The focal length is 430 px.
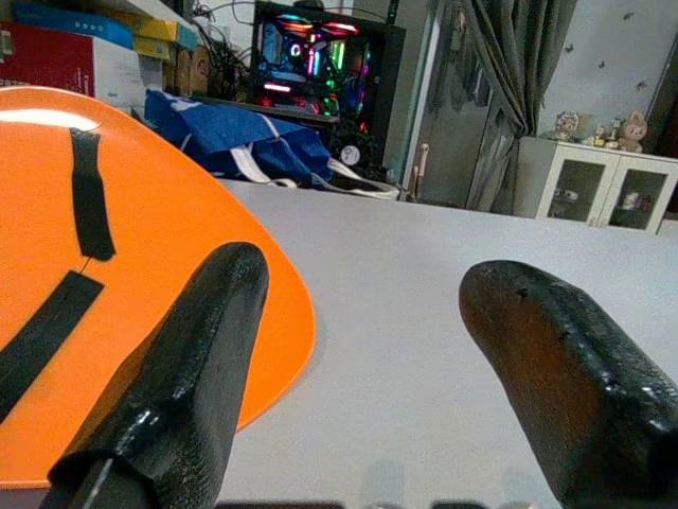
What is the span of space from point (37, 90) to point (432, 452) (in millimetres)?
277

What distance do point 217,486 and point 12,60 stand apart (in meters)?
0.800

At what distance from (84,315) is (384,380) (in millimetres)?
155

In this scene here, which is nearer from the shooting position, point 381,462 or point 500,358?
point 500,358

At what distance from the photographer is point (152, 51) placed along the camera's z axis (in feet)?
2.712

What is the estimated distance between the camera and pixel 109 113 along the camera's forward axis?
0.262 metres

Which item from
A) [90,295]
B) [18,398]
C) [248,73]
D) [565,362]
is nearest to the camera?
[565,362]

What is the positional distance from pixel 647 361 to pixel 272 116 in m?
1.011

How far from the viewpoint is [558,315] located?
0.071 m

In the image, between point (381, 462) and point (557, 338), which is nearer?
point (557, 338)

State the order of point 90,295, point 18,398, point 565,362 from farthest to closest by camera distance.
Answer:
1. point 90,295
2. point 18,398
3. point 565,362

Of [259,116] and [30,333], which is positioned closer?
[30,333]

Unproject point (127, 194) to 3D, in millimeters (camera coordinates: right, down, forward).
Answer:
(-130, -34, 263)

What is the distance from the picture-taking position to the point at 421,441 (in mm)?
198

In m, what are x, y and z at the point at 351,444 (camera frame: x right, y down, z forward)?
(0.005, 0.087, 0.191)

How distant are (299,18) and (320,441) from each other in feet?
3.865

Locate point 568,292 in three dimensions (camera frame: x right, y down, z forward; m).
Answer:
(0.040, 0.007, 0.074)

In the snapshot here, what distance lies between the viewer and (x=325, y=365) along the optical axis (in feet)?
0.798

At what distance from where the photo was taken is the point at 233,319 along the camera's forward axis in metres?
0.079

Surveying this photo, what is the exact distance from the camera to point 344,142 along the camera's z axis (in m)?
1.010

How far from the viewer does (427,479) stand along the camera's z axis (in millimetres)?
177

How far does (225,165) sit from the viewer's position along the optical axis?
793 millimetres

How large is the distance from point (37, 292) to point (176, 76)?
0.957 metres
